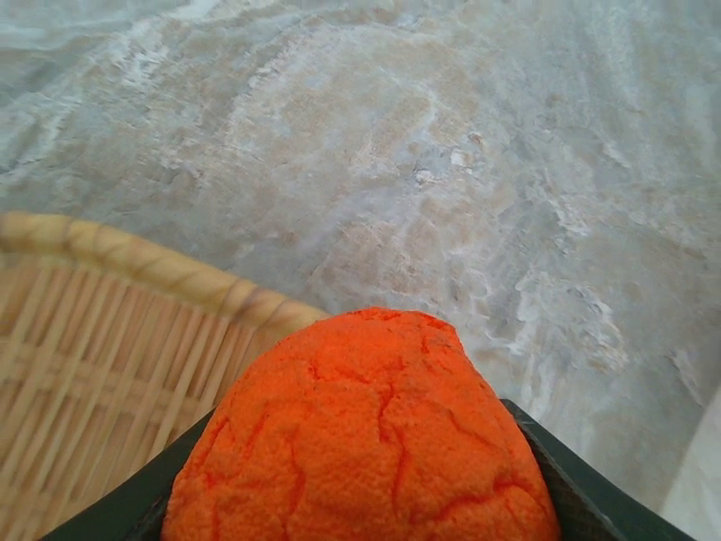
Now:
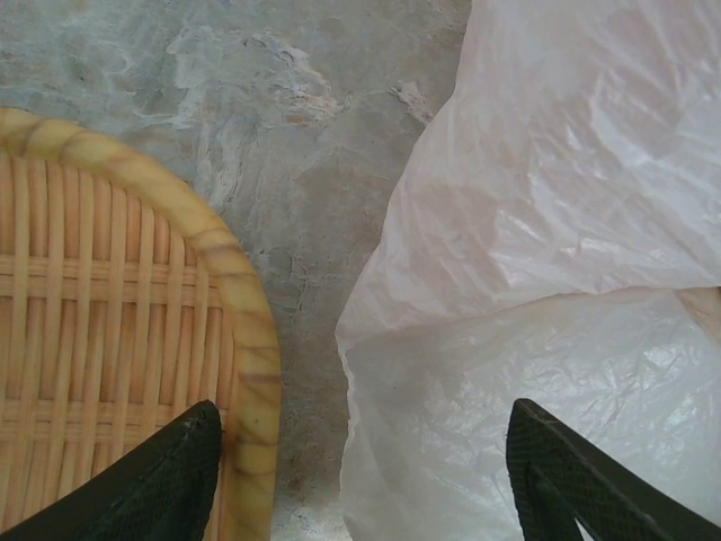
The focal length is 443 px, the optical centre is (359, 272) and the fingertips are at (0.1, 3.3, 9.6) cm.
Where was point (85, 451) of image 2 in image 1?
out of view
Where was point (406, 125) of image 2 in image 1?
[675, 388]
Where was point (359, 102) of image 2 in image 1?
[643, 359]
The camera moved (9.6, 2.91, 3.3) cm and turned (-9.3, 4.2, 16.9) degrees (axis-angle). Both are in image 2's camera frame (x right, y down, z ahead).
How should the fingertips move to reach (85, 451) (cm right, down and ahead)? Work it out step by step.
Match in image 1: out of view, so can't triangulate
Estimated depth ≈ 10.0 cm
Right of the camera = (x − centre x) × depth ÷ focal length = (85 − 359) × 10.0 ÷ 443 = -6.2 cm
Down from the camera = (y − centre y) × depth ÷ focal length = (451 − 272) × 10.0 ÷ 443 = 4.0 cm
Offset = (right, down, depth) − fingertips = (-6.2, 4.0, 10.0) − (0.1, 3.3, 9.6) = (-6.3, 0.7, 0.4) cm
Would closing now pinch that exact spot? no
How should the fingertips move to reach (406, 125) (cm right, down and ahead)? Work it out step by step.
Match in image 1: (675, 388)
Lens distortion: small
Without the rotation = (675, 388) rotated by (9.3, -4.2, -16.9) degrees = (634, 225)
Shift in x = 634 − 406 = 228 px
Pixels from centre = 634 − 359 = 275 px
Depth = (focal length × move right − pixels from centre × move ahead) ÷ shift = (443 × 9.6 − 275 × 3.3) ÷ 228 = (4252.8 − 907.5) ÷ 228 = 3345.3 ÷ 228 = 14.7 cm
Right of the camera = (x − centre x) × depth ÷ focal length = (406 − 359) × 14.7 ÷ 443 = 1.6 cm
Down from the camera = (y − centre y) × depth ÷ focal length = (125 − 272) × 14.7 ÷ 443 = -4.9 cm
Offset = (right, down, depth) − fingertips = (1.6, -4.9, 14.7) − (0.1, 3.3, 9.6) = (1.5, -8.2, 5.1) cm
Would closing now pinch that exact spot? no
